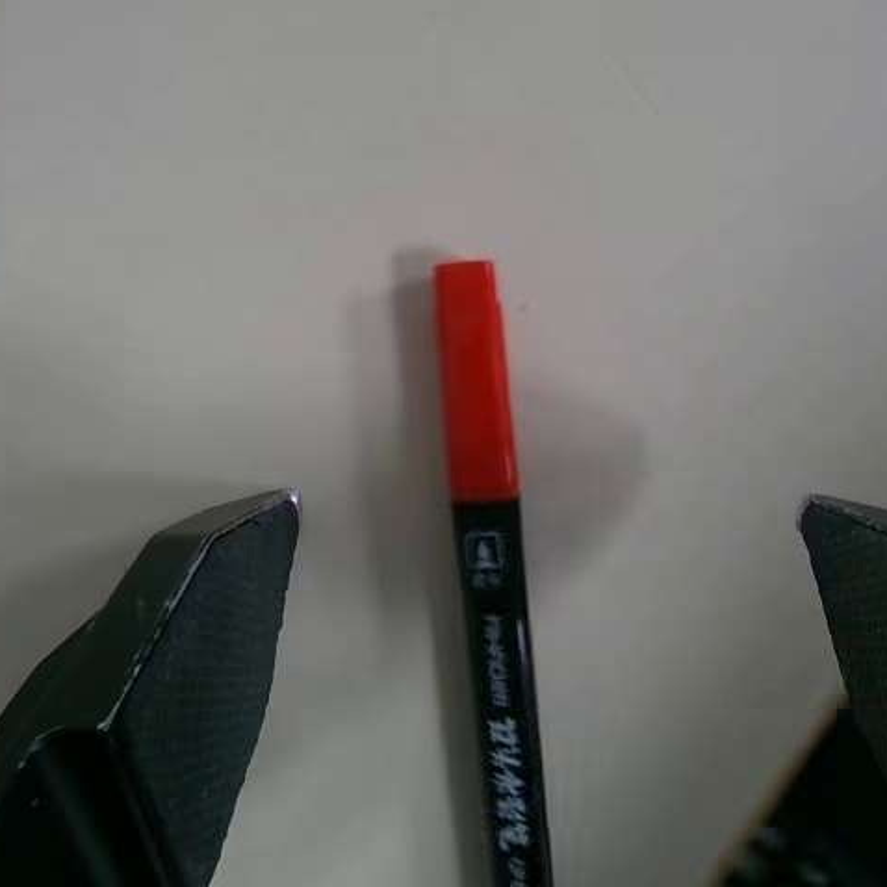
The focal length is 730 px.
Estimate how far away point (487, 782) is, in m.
0.11
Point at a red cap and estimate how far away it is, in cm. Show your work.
Location: (474, 375)
Edges: (464, 261), (485, 500)
Size in the image = sqrt((485 - 464)**2 + (500 - 261)**2) = 240 px
Physical size ~ 3.6 cm
Distance from the camera = focal length * physical size / size in the image = 730 * 3.6 / 240 = 10.9 cm
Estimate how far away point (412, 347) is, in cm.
11.0
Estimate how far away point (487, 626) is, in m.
0.11
